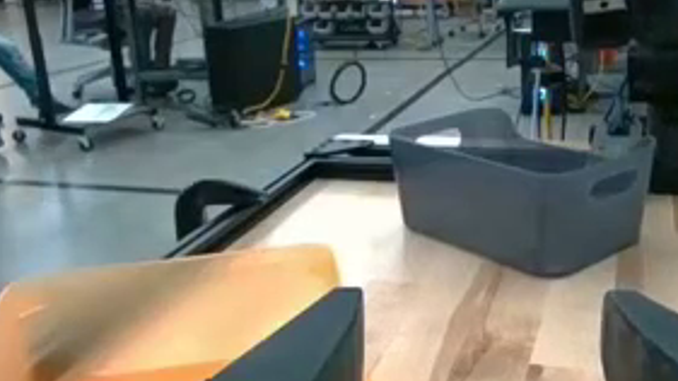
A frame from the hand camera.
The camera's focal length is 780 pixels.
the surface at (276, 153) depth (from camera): 339.2cm
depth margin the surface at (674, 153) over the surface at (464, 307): 17.6cm
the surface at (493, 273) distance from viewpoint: 59.6cm
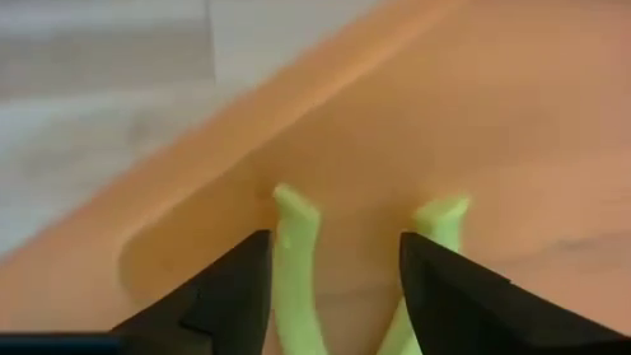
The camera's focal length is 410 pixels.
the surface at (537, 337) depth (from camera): 5.8cm
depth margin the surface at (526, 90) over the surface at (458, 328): 9.1cm
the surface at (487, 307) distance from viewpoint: 6.7cm
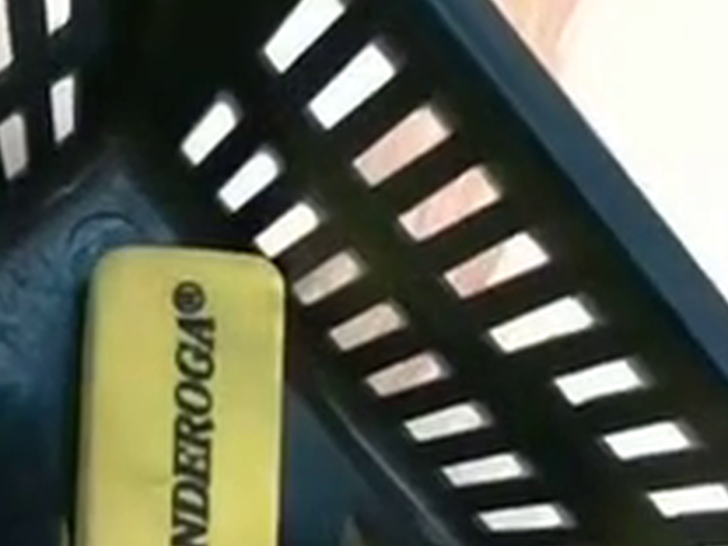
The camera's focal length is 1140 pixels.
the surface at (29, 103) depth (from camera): 11.5cm
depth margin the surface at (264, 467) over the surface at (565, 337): 2.0cm
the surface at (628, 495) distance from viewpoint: 11.4cm
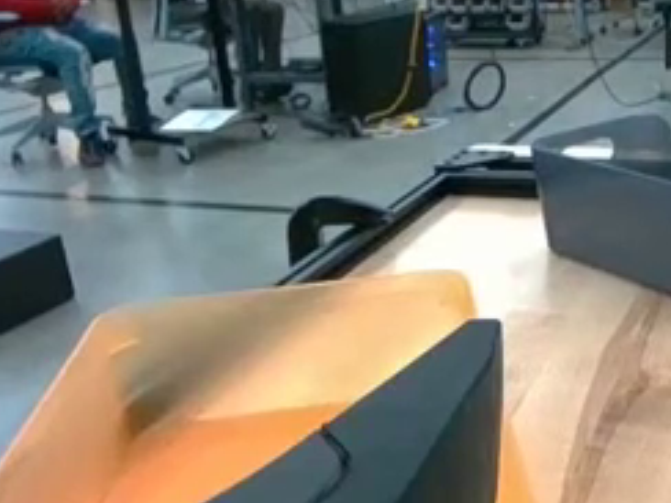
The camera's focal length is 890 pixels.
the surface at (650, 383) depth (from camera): 46.0cm
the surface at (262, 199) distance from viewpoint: 322.5cm
